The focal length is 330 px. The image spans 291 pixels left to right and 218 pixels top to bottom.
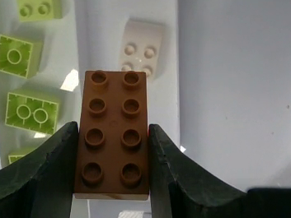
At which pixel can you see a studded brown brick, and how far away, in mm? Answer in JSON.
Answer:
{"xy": [114, 131], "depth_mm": 146}

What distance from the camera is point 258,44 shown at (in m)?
0.267

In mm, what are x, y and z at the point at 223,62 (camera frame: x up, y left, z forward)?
(39, -65, 274)

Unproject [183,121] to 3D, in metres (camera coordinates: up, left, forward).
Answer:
(-0.011, -0.033, 0.287)

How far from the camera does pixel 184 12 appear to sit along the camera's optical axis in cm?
26.6

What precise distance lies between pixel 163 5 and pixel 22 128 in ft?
0.532

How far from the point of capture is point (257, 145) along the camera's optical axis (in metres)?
0.289

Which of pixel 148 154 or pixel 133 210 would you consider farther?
pixel 133 210

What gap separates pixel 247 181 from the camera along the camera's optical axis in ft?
0.979

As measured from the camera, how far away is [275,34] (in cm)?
26.3

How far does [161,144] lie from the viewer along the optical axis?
0.116m

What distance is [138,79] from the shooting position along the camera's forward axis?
0.521 ft

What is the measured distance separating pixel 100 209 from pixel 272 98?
0.583ft

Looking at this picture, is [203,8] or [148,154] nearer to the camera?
[148,154]

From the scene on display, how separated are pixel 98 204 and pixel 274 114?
172 millimetres

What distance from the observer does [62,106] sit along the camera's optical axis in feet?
0.970

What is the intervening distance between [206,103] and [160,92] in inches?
1.60

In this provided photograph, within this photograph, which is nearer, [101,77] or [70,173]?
[70,173]
